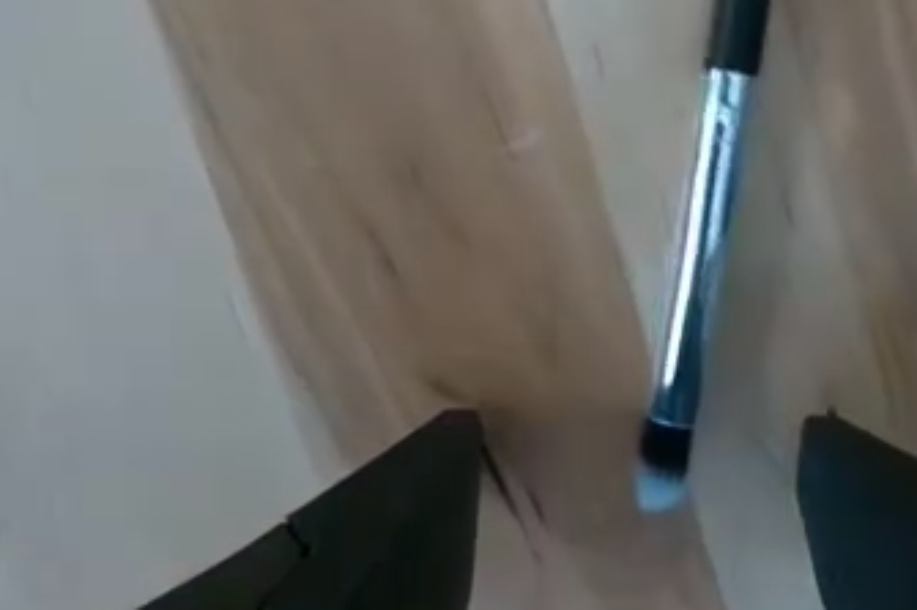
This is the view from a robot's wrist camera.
In its own camera frame, must the tool tip rise or drop to point straight at the thin paintbrush located at (707,173)? Up.
what depth is the thin paintbrush located at (707,173) at
No need to be exact. 10 centimeters.
